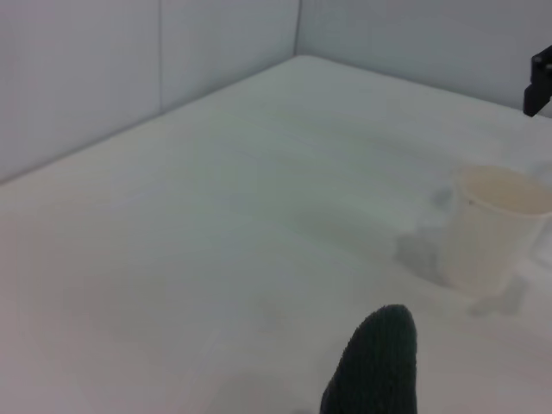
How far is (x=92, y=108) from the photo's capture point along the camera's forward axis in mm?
501

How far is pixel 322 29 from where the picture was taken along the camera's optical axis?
2.838ft

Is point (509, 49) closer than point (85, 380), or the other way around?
point (85, 380)

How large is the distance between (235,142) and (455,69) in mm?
427

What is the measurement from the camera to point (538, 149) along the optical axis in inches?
26.18

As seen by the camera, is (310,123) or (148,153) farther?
(310,123)

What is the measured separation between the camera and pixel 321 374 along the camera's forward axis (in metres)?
0.31

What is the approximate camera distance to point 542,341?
0.36 meters

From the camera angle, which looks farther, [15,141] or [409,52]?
[409,52]

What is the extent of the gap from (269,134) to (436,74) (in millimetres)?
369

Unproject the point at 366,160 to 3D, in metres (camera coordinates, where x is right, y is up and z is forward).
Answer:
(0.105, 0.053, 0.570)

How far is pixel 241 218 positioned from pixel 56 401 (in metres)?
0.21

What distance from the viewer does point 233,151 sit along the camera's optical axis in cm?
54.7

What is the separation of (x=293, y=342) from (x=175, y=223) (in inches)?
5.83

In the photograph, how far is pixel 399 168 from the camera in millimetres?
564

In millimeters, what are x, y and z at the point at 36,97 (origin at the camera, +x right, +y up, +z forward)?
(-193, 92, 439)

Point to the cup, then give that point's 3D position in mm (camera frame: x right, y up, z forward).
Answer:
(496, 228), at (152, -13, 356)

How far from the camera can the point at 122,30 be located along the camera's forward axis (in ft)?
1.66
